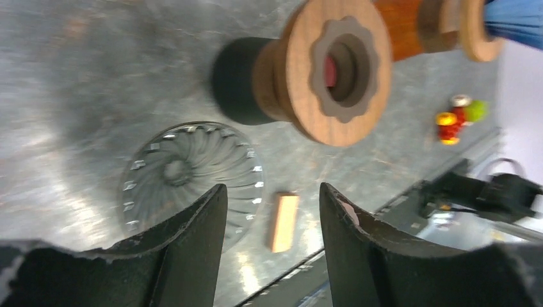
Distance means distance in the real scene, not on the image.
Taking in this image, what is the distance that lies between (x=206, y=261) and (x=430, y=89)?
0.537 meters

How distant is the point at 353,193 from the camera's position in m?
0.437

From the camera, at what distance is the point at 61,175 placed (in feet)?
0.732

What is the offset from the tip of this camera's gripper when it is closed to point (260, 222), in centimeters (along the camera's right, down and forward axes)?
(-1.7, 6.6, 19.6)

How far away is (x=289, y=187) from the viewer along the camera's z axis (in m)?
0.361

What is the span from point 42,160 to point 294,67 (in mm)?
209

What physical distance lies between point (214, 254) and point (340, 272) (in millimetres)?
52

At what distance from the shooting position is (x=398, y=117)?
46.8 centimetres

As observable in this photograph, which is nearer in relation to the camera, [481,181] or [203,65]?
[203,65]

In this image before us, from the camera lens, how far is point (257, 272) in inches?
14.06

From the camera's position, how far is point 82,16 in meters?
0.212

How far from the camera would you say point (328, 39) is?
0.164 meters

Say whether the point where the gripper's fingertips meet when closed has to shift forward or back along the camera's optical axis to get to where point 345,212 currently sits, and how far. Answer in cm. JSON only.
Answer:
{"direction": "back", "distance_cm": 4.8}

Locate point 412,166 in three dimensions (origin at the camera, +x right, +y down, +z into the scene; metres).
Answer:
(0.258, 0.023, 0.522)

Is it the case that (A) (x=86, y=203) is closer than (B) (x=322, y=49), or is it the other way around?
(B) (x=322, y=49)

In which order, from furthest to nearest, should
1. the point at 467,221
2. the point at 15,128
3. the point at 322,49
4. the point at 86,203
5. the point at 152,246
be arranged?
the point at 467,221 → the point at 86,203 → the point at 15,128 → the point at 322,49 → the point at 152,246

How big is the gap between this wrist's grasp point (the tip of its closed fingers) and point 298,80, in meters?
0.063

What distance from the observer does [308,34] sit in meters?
0.156

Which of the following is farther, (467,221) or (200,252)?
(467,221)

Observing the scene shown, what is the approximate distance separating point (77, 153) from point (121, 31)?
10.8 cm

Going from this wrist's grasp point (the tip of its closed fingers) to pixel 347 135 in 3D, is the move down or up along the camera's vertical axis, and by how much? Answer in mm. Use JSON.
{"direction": "up", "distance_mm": 32}

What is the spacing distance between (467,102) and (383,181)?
260mm

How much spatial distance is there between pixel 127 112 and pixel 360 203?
360 mm

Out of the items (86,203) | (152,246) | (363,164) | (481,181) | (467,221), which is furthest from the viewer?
(467,221)

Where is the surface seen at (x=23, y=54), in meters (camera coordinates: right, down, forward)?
(-0.182, -0.072, 0.198)

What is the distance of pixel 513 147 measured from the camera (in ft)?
2.451

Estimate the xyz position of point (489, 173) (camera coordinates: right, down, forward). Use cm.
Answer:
(59.1, 5.3, 75.9)
